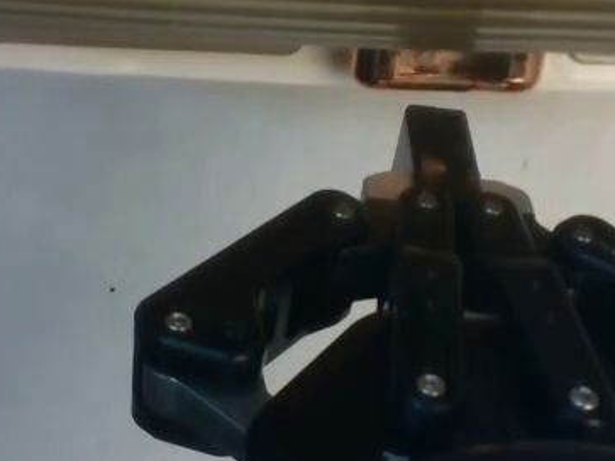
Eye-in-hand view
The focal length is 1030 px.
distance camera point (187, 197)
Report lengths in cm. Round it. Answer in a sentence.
Measured from the camera, point (187, 197) is 41 centimeters away.
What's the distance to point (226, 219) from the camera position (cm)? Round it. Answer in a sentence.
From the lens, point (226, 219) is about 41 centimeters away.
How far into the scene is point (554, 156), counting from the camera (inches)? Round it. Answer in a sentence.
Point (554, 156) is at a depth of 16 inches.
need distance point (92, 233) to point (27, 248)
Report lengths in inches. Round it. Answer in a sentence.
The distance separating point (92, 233) and point (27, 248) is roughly 1 inch.
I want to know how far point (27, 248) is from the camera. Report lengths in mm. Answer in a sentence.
The camera sees point (27, 248) at a depth of 414 millimeters.
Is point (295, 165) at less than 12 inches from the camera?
No.
